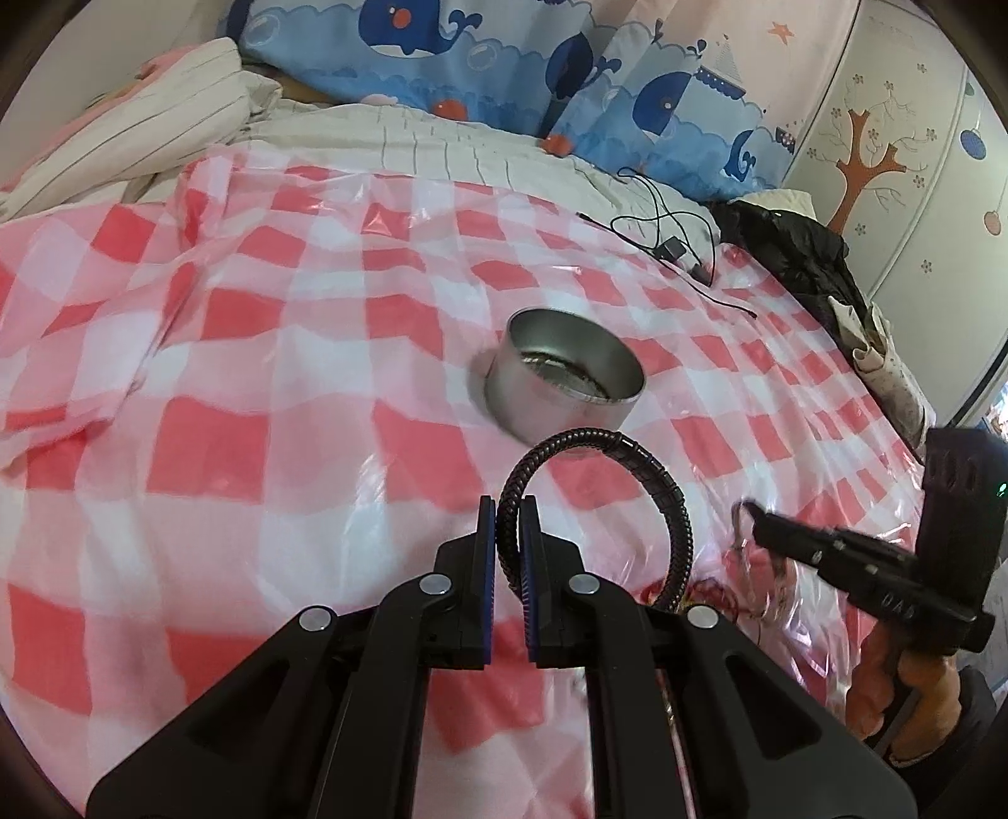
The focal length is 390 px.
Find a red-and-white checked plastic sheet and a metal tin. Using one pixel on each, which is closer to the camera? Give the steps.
Red-and-white checked plastic sheet: at (246, 424), depth ≈ 15.9 cm
Metal tin: at (572, 362), depth ≈ 28.5 cm
Depths: 15.9 < 28.5
Closer: red-and-white checked plastic sheet
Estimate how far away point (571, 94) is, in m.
0.709
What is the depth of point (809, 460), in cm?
29.6
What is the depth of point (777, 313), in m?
0.582
